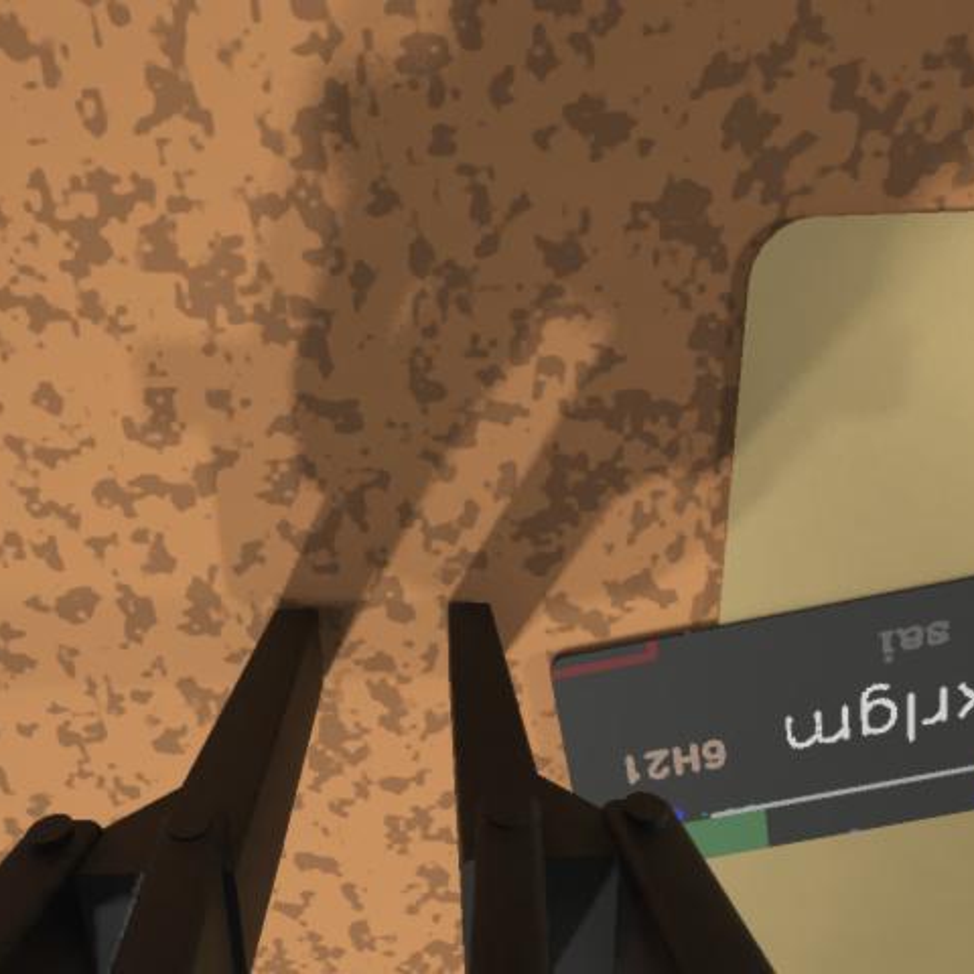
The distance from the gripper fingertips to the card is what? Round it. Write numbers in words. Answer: Eight centimetres.
